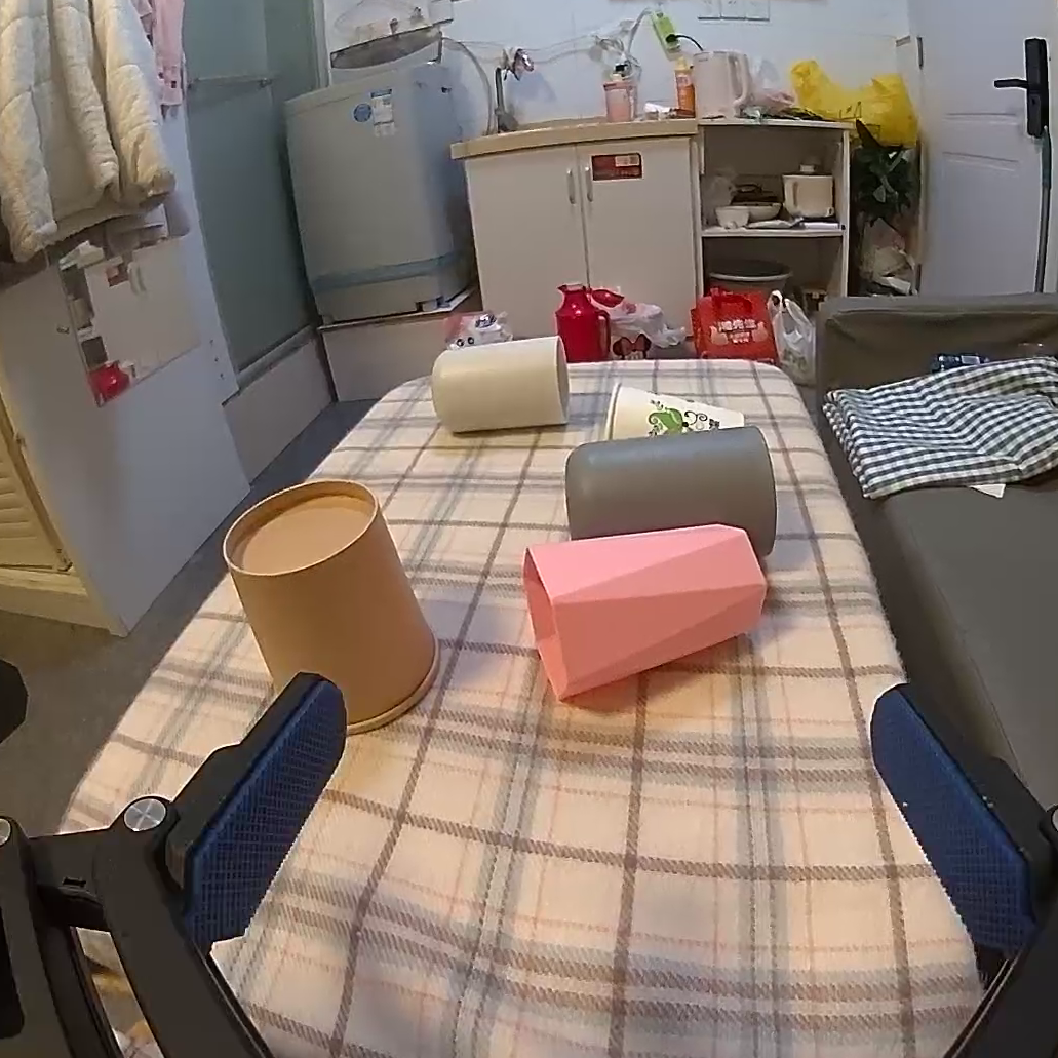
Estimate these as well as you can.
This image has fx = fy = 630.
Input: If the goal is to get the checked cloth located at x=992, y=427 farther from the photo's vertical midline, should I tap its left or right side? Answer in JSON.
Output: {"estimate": "left"}
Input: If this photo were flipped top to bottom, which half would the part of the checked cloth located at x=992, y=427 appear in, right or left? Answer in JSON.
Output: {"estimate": "right"}
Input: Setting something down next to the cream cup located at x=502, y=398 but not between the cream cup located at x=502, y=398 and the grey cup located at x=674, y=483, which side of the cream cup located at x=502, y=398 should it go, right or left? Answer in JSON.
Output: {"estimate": "left"}
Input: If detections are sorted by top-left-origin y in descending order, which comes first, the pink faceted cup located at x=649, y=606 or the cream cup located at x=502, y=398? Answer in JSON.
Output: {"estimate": "the pink faceted cup"}
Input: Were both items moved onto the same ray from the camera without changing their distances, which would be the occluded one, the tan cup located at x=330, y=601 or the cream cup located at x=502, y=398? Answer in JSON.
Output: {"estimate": "the cream cup"}
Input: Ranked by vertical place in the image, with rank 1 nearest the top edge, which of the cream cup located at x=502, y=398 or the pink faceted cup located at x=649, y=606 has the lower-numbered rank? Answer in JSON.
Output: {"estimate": "the cream cup"}
